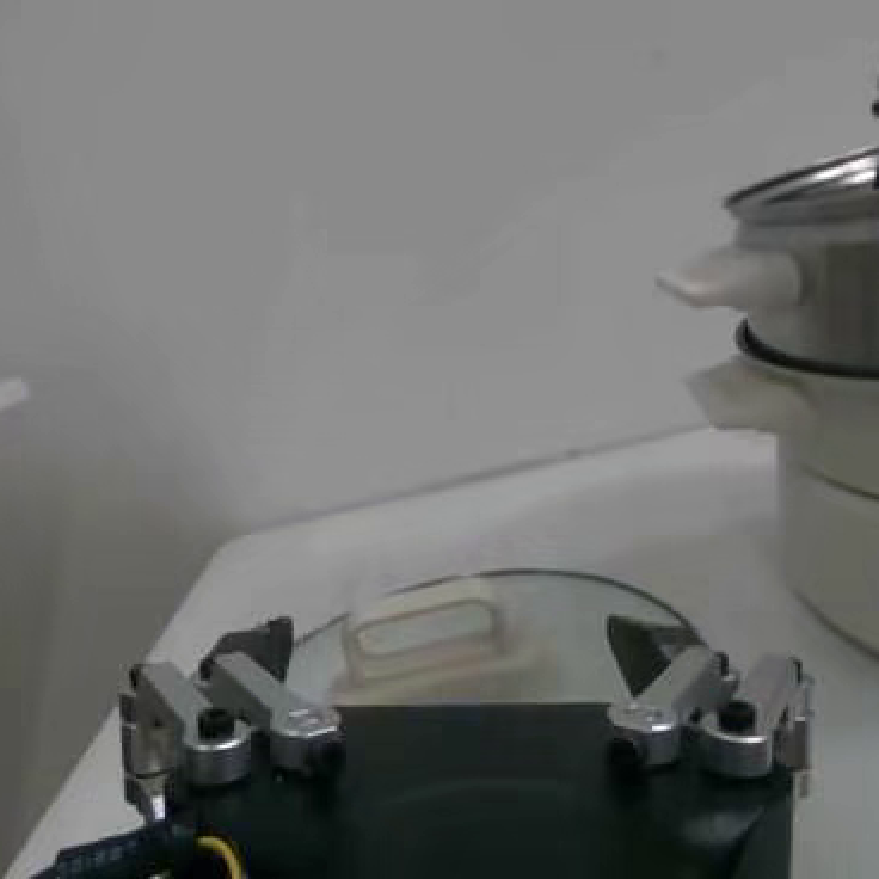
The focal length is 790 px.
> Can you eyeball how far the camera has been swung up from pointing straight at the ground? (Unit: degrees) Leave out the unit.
74
